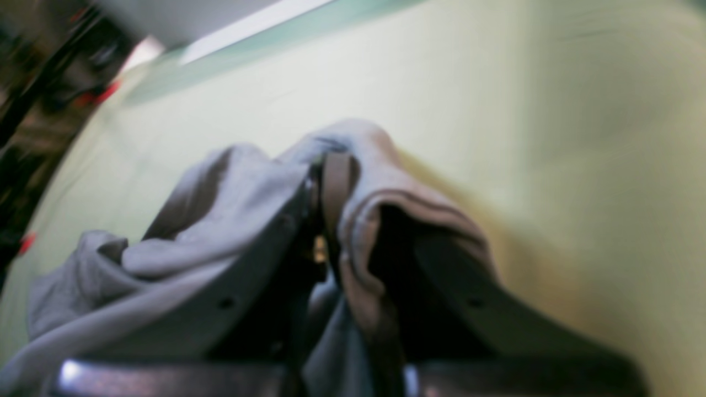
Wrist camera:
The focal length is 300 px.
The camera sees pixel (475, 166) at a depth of 214 millimetres.
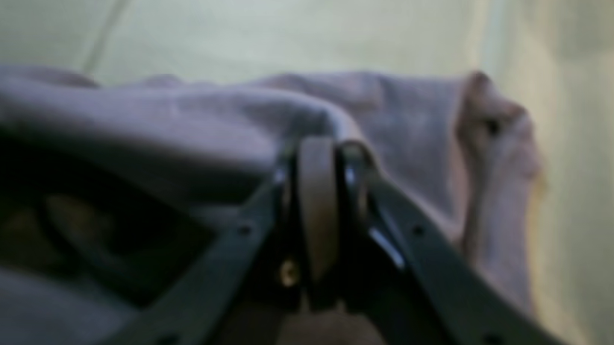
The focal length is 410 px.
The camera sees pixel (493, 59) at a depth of 247 millimetres.
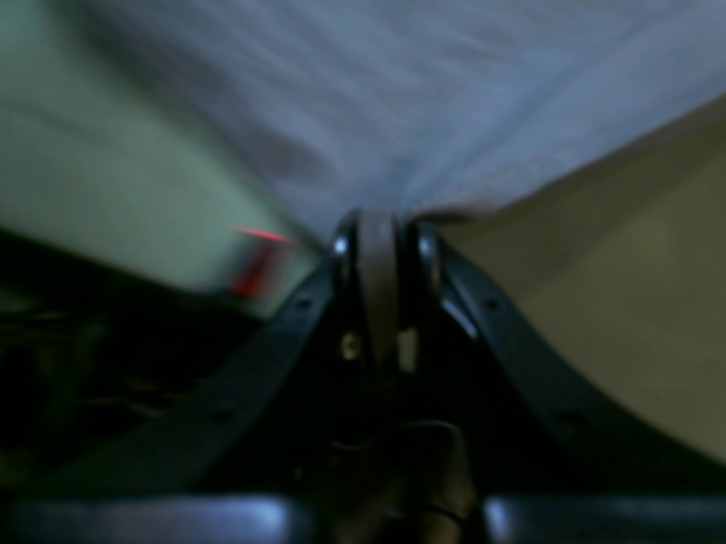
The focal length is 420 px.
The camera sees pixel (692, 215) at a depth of 170 millimetres.
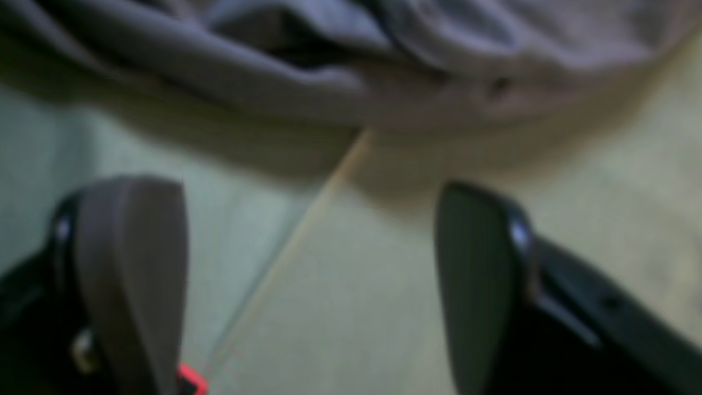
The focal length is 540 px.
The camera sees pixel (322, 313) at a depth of 214 millimetres.
